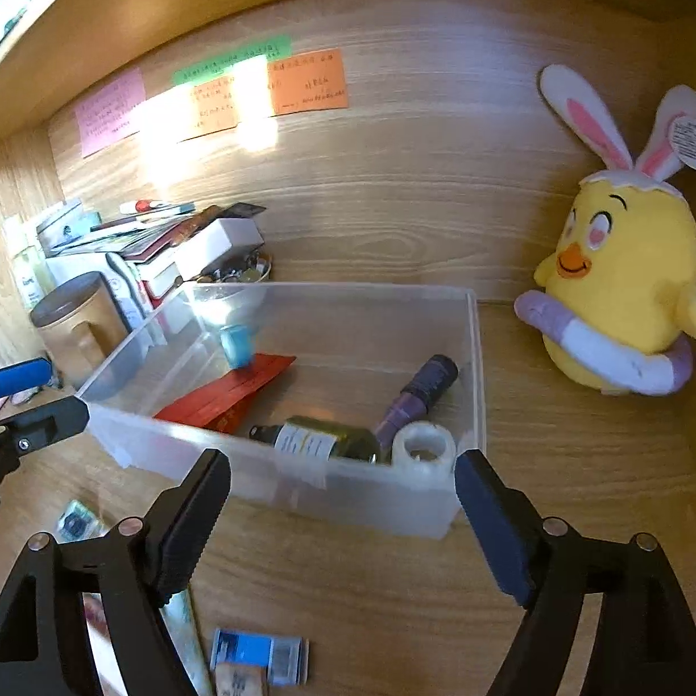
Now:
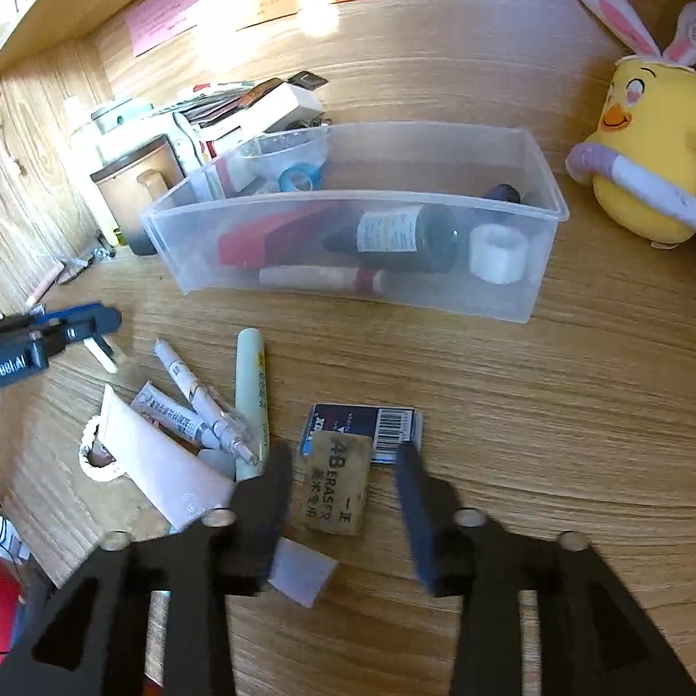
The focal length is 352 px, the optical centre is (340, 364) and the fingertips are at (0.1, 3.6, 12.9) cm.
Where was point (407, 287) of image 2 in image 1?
[324, 502]
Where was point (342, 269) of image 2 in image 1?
[262, 480]
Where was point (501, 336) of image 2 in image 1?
[416, 553]
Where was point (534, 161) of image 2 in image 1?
[470, 337]
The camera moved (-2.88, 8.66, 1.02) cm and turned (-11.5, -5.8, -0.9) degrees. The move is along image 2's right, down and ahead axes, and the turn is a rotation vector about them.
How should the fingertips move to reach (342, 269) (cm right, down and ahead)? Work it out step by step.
Same point in image 1: (262, 480)
Lens distortion: too large to triangulate
Depth: about 19.7 cm
Right of the camera: about 0.1 cm
Down from the camera: about -5.5 cm
Offset = (right, down, depth) - fingertips = (0.1, -5.5, 19.7) - (0.1, 3.6, 12.9) = (0.0, -9.1, 6.8) cm
Between the fingers? no
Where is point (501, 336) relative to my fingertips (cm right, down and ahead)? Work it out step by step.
Same point in image 1: (416, 553)
Lens distortion: too large to triangulate
Depth: about 17.7 cm
Right of the camera: about 8.8 cm
Down from the camera: about -1.5 cm
Offset = (right, down, depth) - fingertips = (8.8, -1.5, 17.7) - (0.1, 3.6, 12.9) = (8.7, -5.1, 4.8) cm
Between the fingers? no
